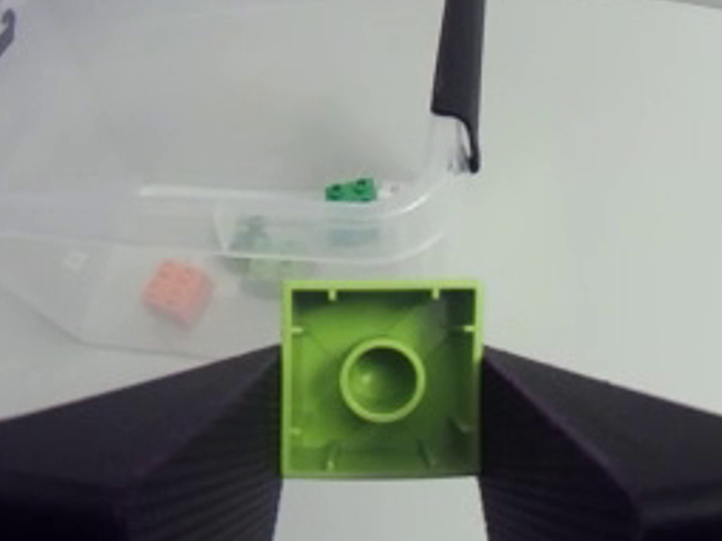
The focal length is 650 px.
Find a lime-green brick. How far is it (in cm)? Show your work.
Location: (380, 335)
Edges: (380, 281), (380, 477)
Apparent size = 477 − 281 = 196 px
True size ≈ 3.2 cm
Depth = focal length × true size ÷ apparent size = 650 × 3.2 ÷ 196 = 10.6 cm
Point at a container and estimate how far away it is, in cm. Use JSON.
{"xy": [193, 83], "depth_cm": 38.4}
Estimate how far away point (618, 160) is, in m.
0.414
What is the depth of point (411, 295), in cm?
10.5
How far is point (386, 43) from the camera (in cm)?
34.4
